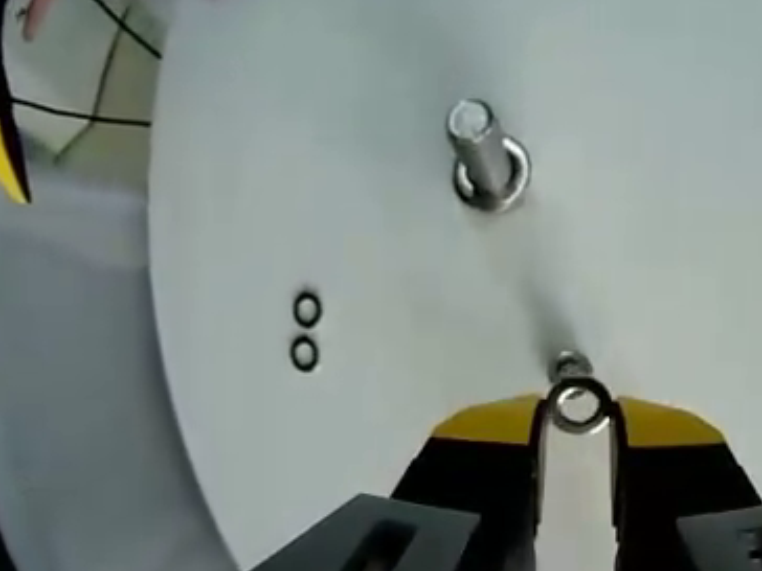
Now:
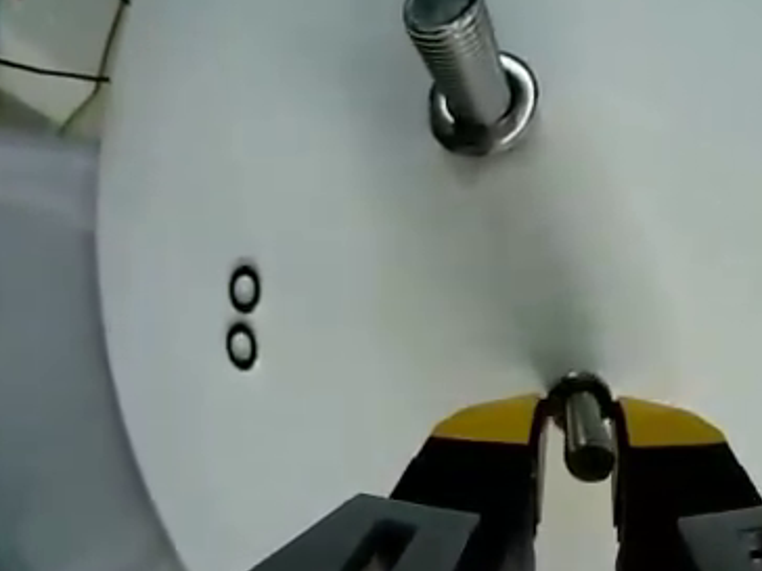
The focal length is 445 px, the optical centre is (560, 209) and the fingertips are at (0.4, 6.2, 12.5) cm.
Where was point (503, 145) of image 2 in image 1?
[507, 204]
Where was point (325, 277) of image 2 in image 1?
[374, 298]
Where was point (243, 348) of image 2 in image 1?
[306, 355]
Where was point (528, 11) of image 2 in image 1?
[524, 74]
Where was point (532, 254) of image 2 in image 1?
[530, 282]
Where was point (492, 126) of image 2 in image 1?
[500, 192]
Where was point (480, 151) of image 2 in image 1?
[490, 207]
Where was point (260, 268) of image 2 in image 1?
[321, 294]
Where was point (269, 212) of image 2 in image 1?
[310, 246]
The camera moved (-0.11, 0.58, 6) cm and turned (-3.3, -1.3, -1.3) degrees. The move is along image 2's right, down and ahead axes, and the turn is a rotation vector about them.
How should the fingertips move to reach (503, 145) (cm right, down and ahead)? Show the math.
In image 1: (507, 204)
Lens distortion: small
With the camera's turn undone = (507, 204) rotated by (3.3, 1.3, 1.3) degrees = (518, 177)
Parallax in y = 177 − 145 = 32 px
Pixels from centre = 177 − 209 = -32 px
Depth = (focal length × move down − pixels from centre × move ahead) ÷ parallax = (445 × 0.58 − (-32) × 6) ÷ 32 = (258.1 − (-192)) ÷ 32 = 450.1 ÷ 32 = 14.1 cm
Right of the camera = (x − centre x) × depth ÷ focal length = (503 − 560) × 14.1 ÷ 445 = -1.8 cm
Down from the camera = (y − centre y) × depth ÷ focal length = (145 − 209) × 14.1 ÷ 445 = -2.0 cm
Offset = (right, down, depth) − fingertips = (-1.8, -2.0, 14.1) − (0.4, 6.2, 12.5) = (-2.2, -8.2, 1.6) cm
Between the fingers? no
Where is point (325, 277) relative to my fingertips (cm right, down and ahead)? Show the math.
In image 1: (374, 298)
Lens distortion: too large to triangulate
Depth by eye ≈ 14.4 cm
Right of the camera ≈ -8.5 cm
Down from the camera ≈ 2.5 cm
Offset = (right, down, depth) − fingertips = (-8.5, 2.5, 14.4) − (0.4, 6.2, 12.5) = (-8.9, -3.7, 1.9) cm
Between the fingers? no
